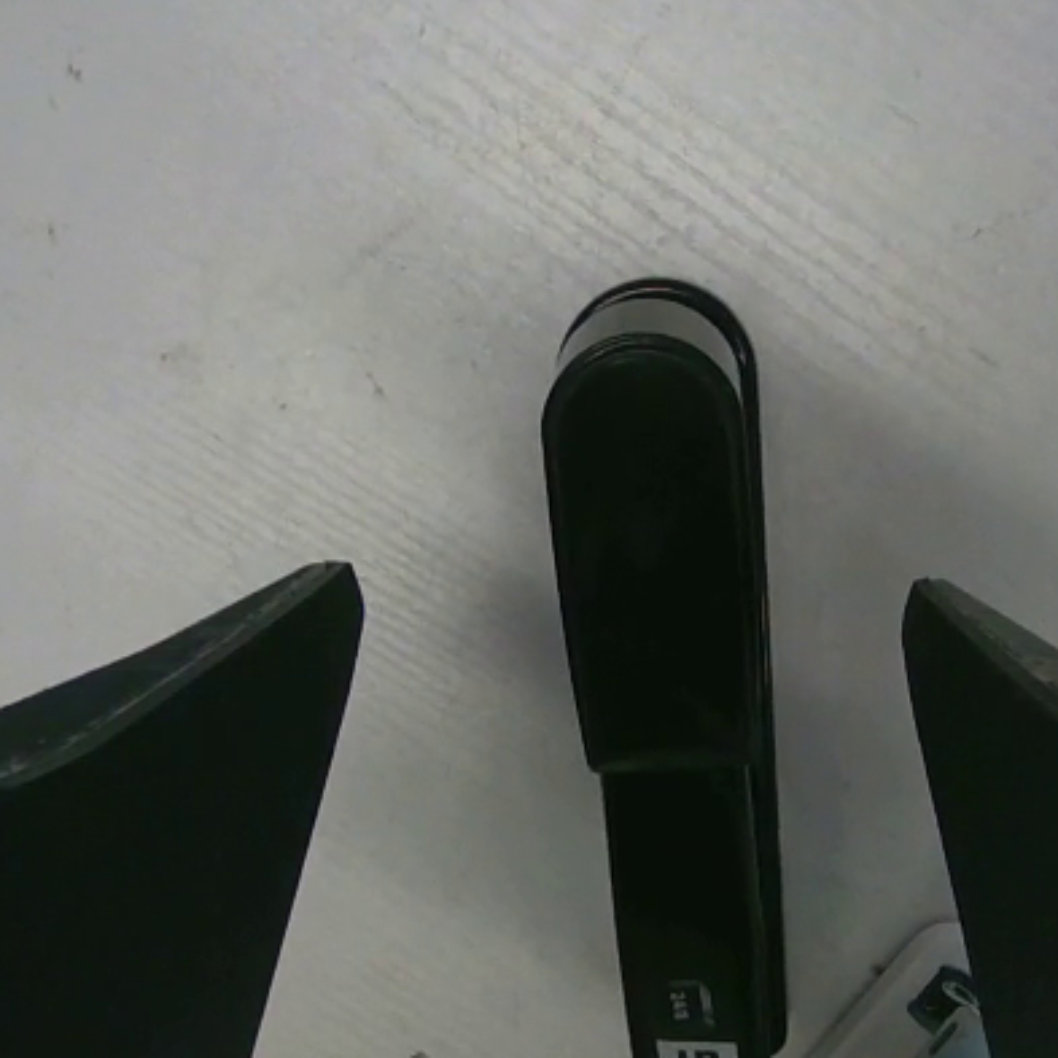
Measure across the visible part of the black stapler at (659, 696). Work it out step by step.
Physical size ≈ 2.8 cm
Edge pixels: (578, 700), (769, 691)
Apparent size = √((769 − 578)² + (700 − 691)²) = 191 px
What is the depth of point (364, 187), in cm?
19.5
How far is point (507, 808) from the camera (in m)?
0.21
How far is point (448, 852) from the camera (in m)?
0.21
